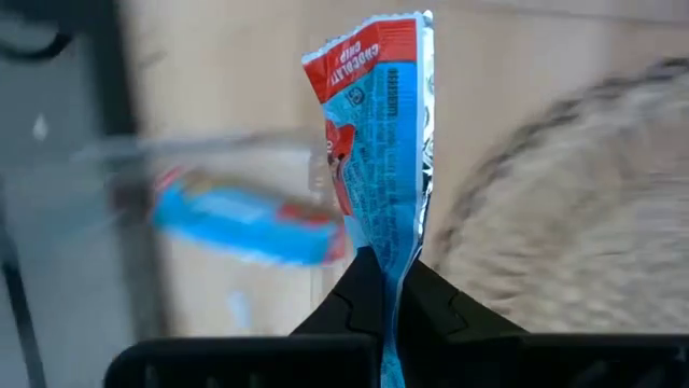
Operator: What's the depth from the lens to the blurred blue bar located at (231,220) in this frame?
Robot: The depth is 0.247 metres.
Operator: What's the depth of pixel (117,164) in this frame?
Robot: The depth is 0.241 metres.
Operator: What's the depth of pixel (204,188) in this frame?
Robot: The depth is 0.244 metres.
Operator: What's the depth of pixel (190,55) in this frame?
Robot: The depth is 0.226 metres.
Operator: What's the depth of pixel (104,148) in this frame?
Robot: The depth is 0.240 metres.
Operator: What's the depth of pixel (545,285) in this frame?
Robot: The depth is 0.242 metres.
